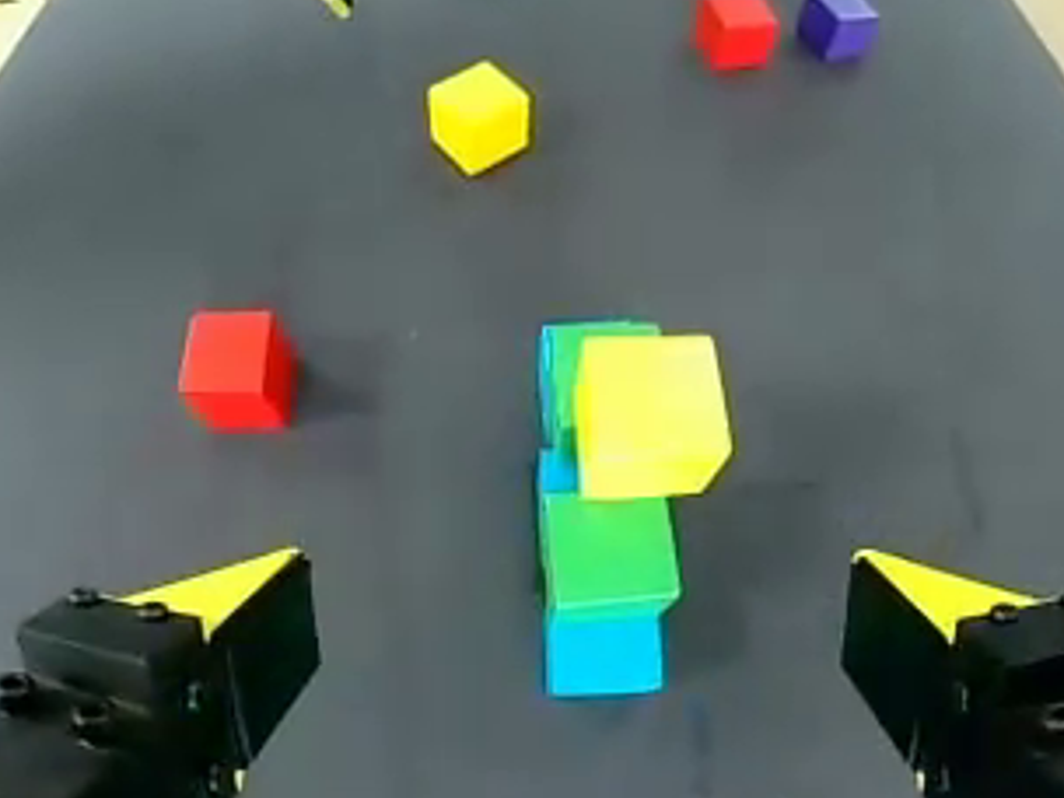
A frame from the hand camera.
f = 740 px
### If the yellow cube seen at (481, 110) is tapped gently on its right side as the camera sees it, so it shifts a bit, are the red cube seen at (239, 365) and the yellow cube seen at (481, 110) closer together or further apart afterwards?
Closer together.

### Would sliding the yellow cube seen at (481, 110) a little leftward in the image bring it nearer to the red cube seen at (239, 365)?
Yes.

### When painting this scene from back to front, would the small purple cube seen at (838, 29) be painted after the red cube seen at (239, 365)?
No.

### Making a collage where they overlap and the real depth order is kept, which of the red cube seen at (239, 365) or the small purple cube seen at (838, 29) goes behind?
The small purple cube.

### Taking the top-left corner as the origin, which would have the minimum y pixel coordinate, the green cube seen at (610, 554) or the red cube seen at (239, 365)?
The red cube.

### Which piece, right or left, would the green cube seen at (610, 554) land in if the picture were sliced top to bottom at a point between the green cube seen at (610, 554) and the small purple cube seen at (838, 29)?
Left.

